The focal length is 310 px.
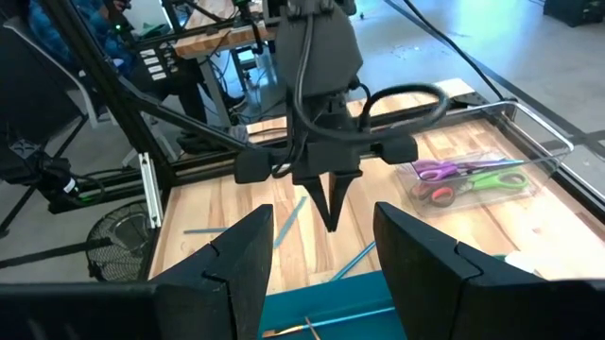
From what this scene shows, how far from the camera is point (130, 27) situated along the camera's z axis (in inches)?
61.88

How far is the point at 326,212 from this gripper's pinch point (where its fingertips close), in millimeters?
234

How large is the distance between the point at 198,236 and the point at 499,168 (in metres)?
0.53

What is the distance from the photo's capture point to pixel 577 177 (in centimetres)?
51.6

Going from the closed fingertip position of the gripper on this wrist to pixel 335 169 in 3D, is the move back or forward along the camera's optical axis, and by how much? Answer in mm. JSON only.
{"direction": "forward", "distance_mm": 153}

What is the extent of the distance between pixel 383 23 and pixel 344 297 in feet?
12.59

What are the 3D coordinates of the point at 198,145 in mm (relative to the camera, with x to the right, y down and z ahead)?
(-252, -54, 759)

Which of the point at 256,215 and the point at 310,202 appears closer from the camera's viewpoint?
the point at 256,215

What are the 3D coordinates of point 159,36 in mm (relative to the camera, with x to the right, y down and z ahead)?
(-724, -675, 1571)

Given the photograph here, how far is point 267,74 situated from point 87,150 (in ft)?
5.57

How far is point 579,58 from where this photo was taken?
2.37 metres

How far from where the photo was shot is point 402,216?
0.302 ft

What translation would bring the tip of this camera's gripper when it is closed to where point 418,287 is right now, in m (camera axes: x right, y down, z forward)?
(0.019, 0.011, -0.034)

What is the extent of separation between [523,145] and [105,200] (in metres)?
0.90

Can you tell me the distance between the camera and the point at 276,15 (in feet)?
0.89

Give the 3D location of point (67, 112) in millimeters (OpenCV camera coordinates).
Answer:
(-2304, -543, 3019)

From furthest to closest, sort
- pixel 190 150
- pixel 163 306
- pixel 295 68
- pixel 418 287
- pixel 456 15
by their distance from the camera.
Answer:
pixel 456 15 → pixel 190 150 → pixel 295 68 → pixel 418 287 → pixel 163 306

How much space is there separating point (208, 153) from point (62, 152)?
2.70 meters

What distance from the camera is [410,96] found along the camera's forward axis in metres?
0.81

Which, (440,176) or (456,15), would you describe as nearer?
(440,176)

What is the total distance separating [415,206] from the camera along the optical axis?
52.8cm

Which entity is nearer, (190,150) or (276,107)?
(190,150)

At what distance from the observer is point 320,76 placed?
22.4 centimetres

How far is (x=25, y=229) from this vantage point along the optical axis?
6.554 ft

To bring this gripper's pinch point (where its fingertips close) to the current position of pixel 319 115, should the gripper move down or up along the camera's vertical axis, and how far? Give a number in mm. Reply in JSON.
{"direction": "up", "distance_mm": 61}

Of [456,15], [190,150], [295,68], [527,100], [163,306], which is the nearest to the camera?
[163,306]

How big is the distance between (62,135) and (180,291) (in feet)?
12.06
